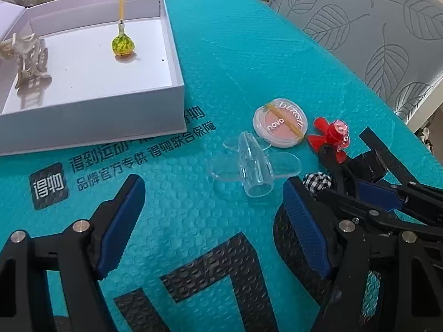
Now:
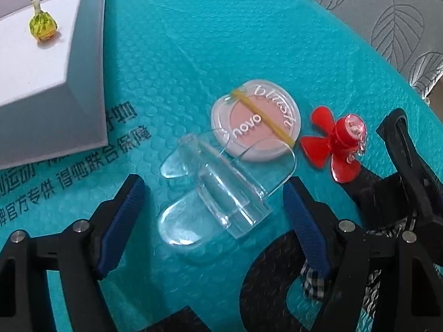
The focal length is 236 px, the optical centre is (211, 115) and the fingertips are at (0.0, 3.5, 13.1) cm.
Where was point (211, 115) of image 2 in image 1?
[253, 118]
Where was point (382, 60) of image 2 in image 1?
[368, 90]
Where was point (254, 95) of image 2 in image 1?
[279, 107]
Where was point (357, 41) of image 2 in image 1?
[350, 76]
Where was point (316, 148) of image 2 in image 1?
[317, 141]
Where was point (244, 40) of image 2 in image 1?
[272, 72]
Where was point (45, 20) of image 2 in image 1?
[127, 41]
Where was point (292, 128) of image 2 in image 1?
[302, 127]
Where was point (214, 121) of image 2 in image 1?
[255, 121]
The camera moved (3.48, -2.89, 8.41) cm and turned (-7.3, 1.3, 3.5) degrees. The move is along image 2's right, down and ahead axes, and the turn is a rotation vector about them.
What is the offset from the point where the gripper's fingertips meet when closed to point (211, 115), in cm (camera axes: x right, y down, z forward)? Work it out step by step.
Same point in image 1: (253, 118)
Lens distortion: small
With the camera's turn undone = (253, 118) rotated by (7.3, -1.3, -3.5) degrees = (247, 85)
Shift in x = 247 - 211 = 36 px
Pixels from centre = 247 - 211 = 36 px
Depth = (focal length · move right - pixels from centre · move ahead) / shift = (236 · 3.48 - 36 · 8.41) / 36 = (821.28 - 302.76) / 36 = 518.52 / 36 = 14.4 cm
Right of the camera = (x - centre x) · depth / focal length = (211 - 211) · 14.4 / 236 = 0.0 cm
Down from the camera = (y - centre y) · depth / focal length = (115 - 115) · 14.4 / 236 = 0.0 cm
Offset = (right, down, depth) - fingertips = (0.0, 0.0, 14.4) - (0.0, 3.5, 13.1) = (0.0, -3.5, 1.3) cm
Would closing now pinch that exact spot? no
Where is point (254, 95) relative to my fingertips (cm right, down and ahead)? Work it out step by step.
Same point in image 1: (279, 107)
Lens distortion: small
With the camera's turn undone = (279, 107) rotated by (7.3, -1.3, -3.5) degrees = (273, 73)
Shift in y = 73 - 95 = -22 px
Pixels from centre = 73 - 115 = -42 px
Depth = (focal length · move down - pixels from centre · move ahead) / shift = (236 · (-2.89) - (-42) · 8.41) / (-22) = (-682.04 - (-353.22)) / (-22) = -328.82 / (-22) = 14.9 cm
Right of the camera = (x - centre x) · depth / focal length = (254 - 211) · 14.9 / 236 = 2.7 cm
Down from the camera = (y - centre y) · depth / focal length = (95 - 115) · 14.9 / 236 = -1.3 cm
Offset = (right, down, depth) - fingertips = (2.7, -1.3, 14.9) - (0.0, 3.5, 13.1) = (2.7, -4.8, 1.8) cm
Would closing now pinch that exact spot? no
